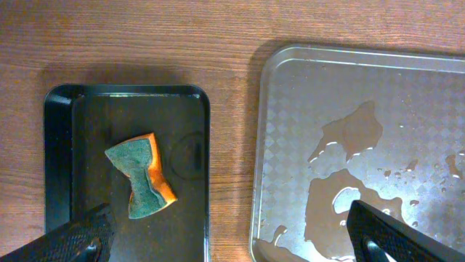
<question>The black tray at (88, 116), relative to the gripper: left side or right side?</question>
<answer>Left</answer>
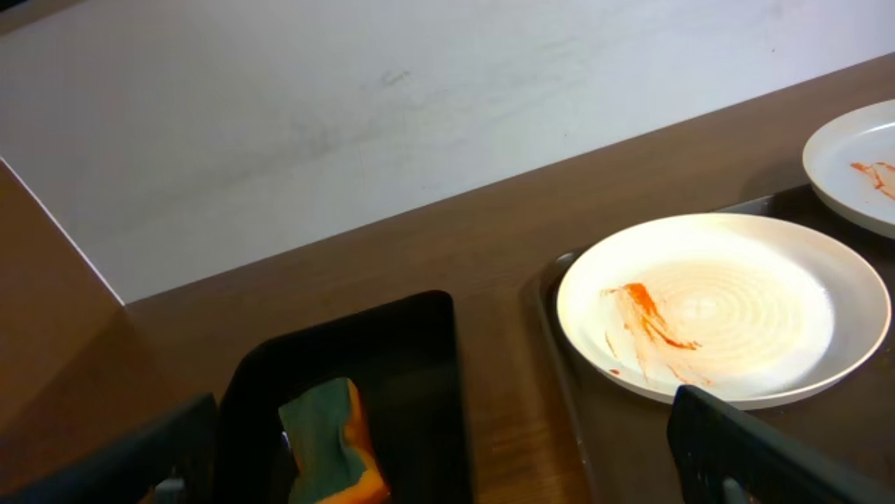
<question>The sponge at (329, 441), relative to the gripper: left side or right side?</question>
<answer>Left</answer>
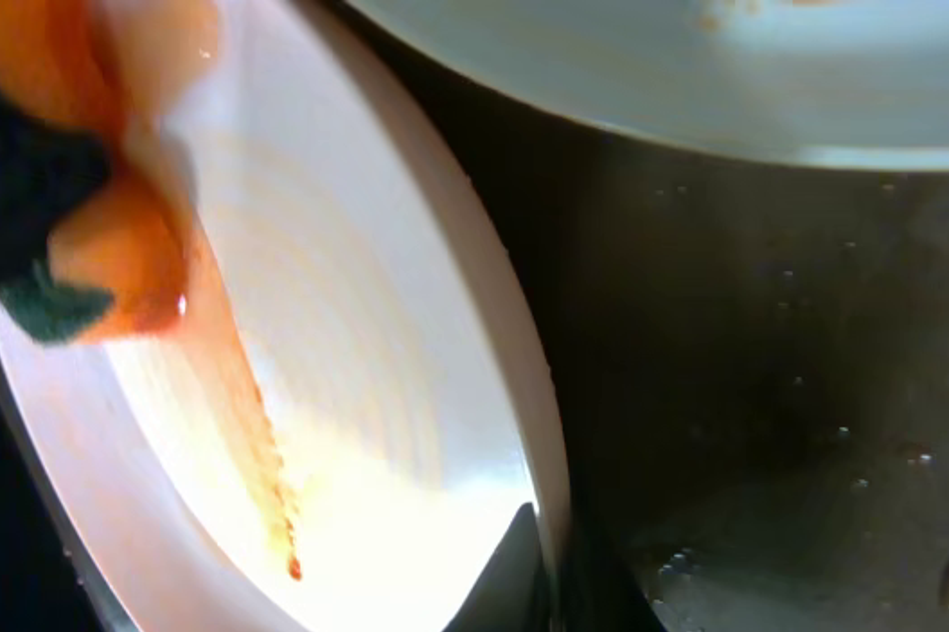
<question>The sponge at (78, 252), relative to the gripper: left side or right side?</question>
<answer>Left</answer>
